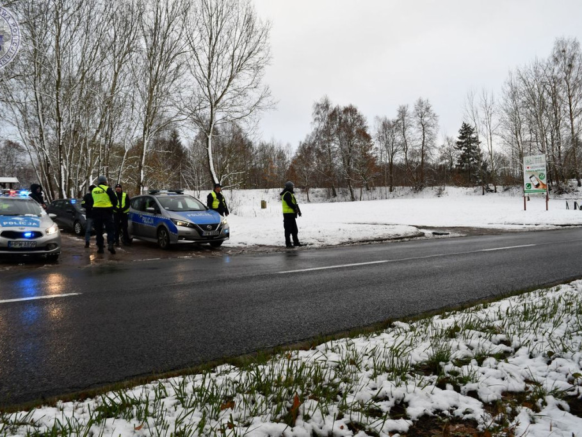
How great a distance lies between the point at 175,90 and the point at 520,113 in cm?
4178

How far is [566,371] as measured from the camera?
10.6ft

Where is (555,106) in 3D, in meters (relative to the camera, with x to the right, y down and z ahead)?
(29.48, -12.48, 44.78)

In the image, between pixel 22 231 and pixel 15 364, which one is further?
pixel 22 231

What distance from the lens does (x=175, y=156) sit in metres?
67.4

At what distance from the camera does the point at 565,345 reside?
12.3ft

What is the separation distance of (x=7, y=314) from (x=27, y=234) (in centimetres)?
551

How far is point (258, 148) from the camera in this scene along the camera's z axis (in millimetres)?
75263

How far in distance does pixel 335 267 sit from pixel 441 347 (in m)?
5.39

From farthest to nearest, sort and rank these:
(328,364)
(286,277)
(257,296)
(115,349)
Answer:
(286,277), (257,296), (115,349), (328,364)

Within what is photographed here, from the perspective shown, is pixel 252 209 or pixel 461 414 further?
pixel 252 209

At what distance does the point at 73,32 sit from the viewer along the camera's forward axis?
22.8 m

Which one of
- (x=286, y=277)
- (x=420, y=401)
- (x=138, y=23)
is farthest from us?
(x=138, y=23)

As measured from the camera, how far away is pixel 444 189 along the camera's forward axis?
54952 mm

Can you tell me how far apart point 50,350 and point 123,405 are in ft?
6.05

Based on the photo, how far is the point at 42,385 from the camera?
10.3 ft

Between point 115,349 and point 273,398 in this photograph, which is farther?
point 115,349

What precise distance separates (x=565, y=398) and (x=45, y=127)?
29.3m

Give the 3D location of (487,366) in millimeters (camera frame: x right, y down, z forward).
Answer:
(1638, 1232, 3327)

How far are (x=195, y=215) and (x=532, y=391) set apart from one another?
11032mm

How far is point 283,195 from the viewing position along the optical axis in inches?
503

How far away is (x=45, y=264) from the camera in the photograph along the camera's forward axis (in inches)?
378

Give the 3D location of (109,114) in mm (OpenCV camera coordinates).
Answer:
(-12115, -6924, 25613)
